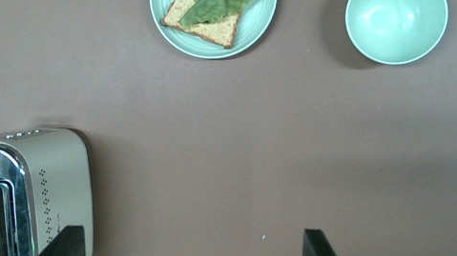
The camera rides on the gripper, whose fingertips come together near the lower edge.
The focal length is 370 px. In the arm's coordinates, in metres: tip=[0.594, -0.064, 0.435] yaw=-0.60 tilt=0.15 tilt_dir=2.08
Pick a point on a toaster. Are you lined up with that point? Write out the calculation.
Toaster: at (22, 181)
Going straight down, the gripper lands at: (247, 141)
Error right in the picture ≈ -0.273 m
Error up in the picture ≈ -0.030 m
Picture right, in the arm's axes = (cos(yaw), sin(yaw)) = (cos(-0.60), sin(-0.60)) = (0.825, -0.565)
Picture up, in the arm's axes = (-sin(yaw), cos(yaw)) = (0.565, 0.825)
Move = error right * picture right + error up * picture up = -0.273 * (0.825, -0.565) + (-0.030) * (0.565, 0.825) = (-0.242, 0.129) m
Goal = tip + move = (0.594, -0.064) + (-0.242, 0.129) = (0.352, 0.065) m
Distance to move = sqrt((-0.242)^2 + 0.129^2) = 0.274 m
Lined up (within 0.02 m)? 0.274 >= 0.02, so no
